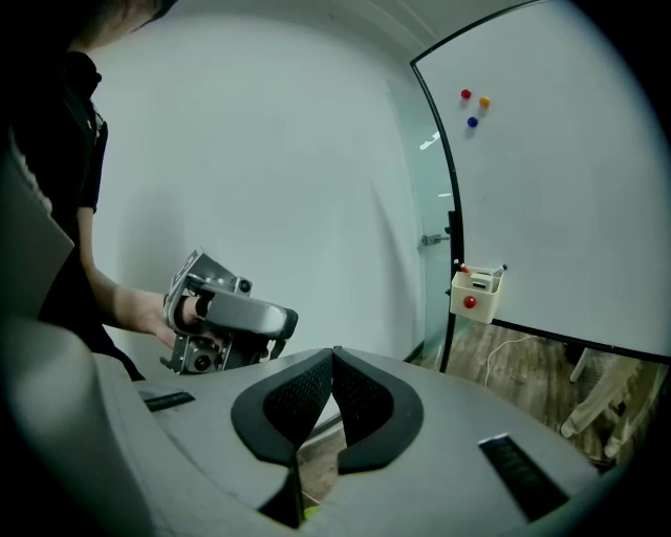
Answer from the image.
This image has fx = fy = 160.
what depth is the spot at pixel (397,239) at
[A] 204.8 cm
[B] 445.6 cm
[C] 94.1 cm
[C]
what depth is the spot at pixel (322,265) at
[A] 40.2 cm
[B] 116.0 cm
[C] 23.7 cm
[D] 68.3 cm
[D]
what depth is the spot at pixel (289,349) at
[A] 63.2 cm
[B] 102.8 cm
[A]
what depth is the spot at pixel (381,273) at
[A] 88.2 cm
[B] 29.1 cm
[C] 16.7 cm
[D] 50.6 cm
[A]
